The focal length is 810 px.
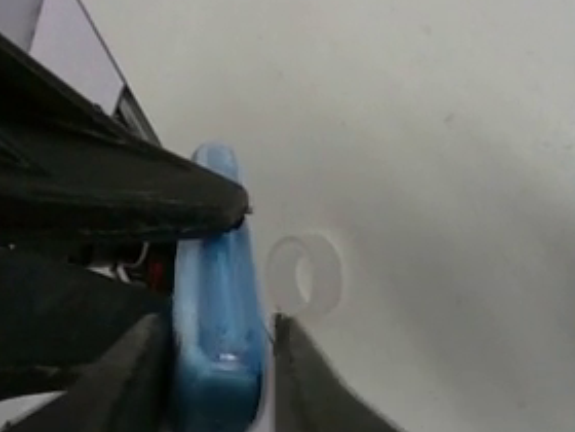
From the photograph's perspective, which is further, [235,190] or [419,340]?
[419,340]

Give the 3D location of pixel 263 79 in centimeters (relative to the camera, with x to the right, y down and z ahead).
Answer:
(-1.6, -8.9, 53.3)

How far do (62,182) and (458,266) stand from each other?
30.1 cm

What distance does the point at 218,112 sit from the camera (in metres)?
0.576

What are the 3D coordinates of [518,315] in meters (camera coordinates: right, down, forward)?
(0.109, 0.047, 0.383)

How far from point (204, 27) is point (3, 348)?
1.521 feet

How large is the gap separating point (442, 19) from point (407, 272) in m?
0.133

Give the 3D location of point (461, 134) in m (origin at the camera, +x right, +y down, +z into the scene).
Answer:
(0.086, -0.040, 0.407)

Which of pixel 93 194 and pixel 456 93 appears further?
pixel 456 93

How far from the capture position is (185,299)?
135mm

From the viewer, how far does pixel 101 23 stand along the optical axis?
28.17 inches

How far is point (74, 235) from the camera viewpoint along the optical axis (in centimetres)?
13.9

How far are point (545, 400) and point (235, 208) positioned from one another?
27.4 cm

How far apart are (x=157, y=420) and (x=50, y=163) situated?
51 mm

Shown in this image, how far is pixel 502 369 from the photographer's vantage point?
15.43 inches

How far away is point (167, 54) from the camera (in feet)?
2.058

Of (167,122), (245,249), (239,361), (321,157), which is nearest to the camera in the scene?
(239,361)

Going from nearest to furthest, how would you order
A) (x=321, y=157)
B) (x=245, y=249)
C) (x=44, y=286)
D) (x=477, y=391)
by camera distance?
(x=245, y=249)
(x=44, y=286)
(x=477, y=391)
(x=321, y=157)

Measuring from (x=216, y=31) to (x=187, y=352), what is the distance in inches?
18.77

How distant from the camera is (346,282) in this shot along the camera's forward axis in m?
0.477

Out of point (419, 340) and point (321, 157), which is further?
point (321, 157)

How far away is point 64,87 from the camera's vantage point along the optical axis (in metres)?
0.165

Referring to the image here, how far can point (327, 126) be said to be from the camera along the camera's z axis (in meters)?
0.485
